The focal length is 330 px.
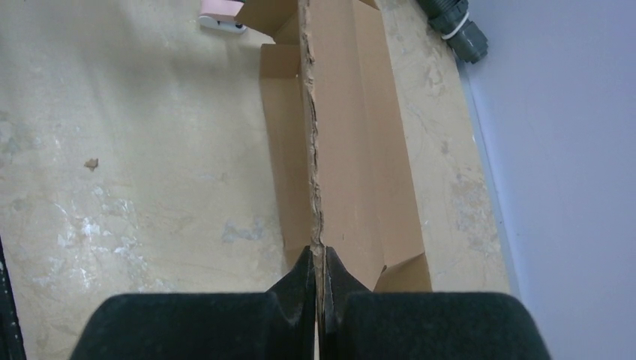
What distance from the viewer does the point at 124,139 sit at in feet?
1.369

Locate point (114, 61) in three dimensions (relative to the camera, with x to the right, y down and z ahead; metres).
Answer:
(-0.274, -0.160, 0.421)

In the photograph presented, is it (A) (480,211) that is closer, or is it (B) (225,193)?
(B) (225,193)

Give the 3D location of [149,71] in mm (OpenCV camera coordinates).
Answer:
(-234, -150, 433)

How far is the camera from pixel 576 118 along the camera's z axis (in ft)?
1.537

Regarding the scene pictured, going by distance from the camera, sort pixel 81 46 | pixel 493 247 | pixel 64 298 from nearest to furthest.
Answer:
pixel 64 298 → pixel 81 46 → pixel 493 247

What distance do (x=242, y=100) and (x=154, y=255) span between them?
24.1 cm

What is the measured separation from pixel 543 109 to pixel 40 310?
2.428 ft

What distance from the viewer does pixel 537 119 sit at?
0.523 m

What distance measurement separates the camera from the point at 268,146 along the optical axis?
1.540 feet

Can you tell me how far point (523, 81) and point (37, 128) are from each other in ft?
2.286

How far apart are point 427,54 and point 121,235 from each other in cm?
55.7

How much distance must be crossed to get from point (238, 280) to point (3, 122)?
0.338m

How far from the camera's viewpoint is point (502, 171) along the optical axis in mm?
600

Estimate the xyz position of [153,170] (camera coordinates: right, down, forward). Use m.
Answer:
(-0.224, -0.017, 0.425)

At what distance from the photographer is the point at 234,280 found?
444mm

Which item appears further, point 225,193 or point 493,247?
point 493,247

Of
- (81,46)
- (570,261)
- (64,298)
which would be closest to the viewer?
(64,298)

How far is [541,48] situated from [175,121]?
0.550 m

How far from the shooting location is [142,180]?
42.0 cm

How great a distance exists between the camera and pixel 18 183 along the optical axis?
378 mm

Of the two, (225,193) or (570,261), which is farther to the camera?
(570,261)

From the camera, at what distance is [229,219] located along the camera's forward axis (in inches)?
17.69
